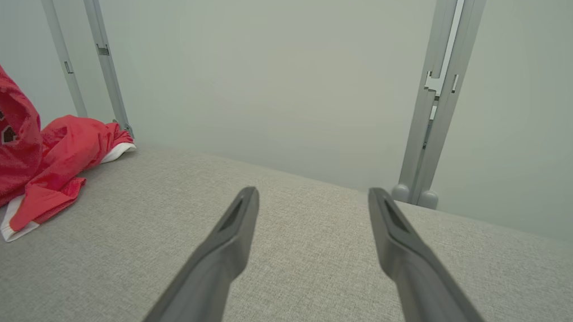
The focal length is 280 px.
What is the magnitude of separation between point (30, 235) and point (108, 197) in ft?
0.265

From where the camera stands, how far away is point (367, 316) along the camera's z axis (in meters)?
0.198

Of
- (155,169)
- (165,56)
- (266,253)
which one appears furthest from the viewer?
(165,56)

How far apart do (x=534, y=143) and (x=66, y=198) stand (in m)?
0.725

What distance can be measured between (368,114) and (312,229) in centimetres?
38.7

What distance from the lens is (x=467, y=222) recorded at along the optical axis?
1.060 ft

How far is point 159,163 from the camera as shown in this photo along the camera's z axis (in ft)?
1.455

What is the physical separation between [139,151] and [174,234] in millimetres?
262

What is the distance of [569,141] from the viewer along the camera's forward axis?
443mm

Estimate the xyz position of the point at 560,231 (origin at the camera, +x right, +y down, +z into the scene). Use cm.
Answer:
(54.7, 14.0, 49.9)

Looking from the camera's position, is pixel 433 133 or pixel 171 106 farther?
pixel 171 106

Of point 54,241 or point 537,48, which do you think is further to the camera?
point 537,48

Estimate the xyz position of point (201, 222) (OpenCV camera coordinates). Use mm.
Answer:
(-90, 66, 299)

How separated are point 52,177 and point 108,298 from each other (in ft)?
0.669

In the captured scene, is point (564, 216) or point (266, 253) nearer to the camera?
point (266, 253)

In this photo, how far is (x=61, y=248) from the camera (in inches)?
10.59

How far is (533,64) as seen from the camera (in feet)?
1.424

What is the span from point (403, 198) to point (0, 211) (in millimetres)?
677

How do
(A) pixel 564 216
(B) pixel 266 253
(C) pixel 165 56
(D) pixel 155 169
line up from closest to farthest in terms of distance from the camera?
1. (B) pixel 266 253
2. (D) pixel 155 169
3. (A) pixel 564 216
4. (C) pixel 165 56

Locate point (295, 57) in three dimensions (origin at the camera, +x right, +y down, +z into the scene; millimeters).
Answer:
(22, -230, 628)

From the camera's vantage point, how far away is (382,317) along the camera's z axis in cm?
19.8

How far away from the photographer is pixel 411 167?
60.1 cm

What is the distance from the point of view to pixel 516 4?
41.8cm
